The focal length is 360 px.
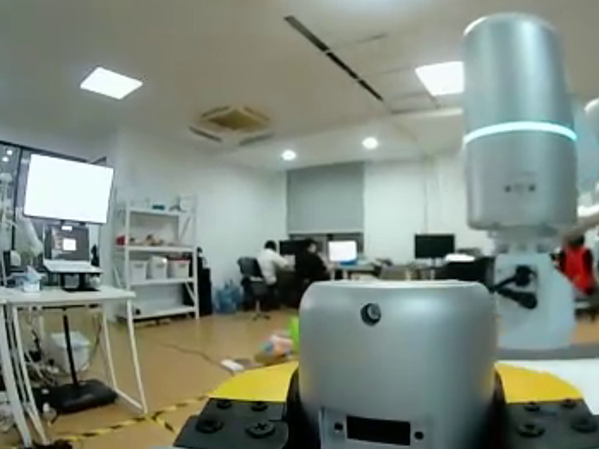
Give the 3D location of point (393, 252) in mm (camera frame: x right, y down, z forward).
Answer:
(1368, 420, 5175)

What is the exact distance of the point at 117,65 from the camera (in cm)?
301.6

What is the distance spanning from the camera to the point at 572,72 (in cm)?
247.3

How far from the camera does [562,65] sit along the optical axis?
227 mm

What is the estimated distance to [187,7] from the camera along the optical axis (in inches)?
88.78

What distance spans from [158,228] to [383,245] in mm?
3286

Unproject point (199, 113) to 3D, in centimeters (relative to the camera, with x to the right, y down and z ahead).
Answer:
(-128.7, -131.7, 425.8)

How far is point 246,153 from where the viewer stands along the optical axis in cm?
551.8

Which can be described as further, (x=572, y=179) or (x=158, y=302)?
(x=158, y=302)

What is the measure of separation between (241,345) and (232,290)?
1974 millimetres

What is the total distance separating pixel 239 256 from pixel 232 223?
516 millimetres

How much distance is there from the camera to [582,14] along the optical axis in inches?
66.46

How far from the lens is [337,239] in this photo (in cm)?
563.0

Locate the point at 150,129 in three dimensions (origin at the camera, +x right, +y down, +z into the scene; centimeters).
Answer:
(-217.5, -126.8, 472.5)

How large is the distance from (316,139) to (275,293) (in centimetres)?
234.1

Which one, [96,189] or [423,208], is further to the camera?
[423,208]

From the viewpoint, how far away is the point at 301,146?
16.933 ft

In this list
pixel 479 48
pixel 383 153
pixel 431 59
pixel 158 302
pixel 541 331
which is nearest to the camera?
pixel 541 331

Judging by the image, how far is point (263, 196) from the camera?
242.10 inches

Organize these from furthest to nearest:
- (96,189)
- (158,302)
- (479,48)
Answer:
(158,302) > (96,189) > (479,48)

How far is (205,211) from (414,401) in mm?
5544

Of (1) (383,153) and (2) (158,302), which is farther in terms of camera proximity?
(1) (383,153)

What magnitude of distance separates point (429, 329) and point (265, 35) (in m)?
2.988
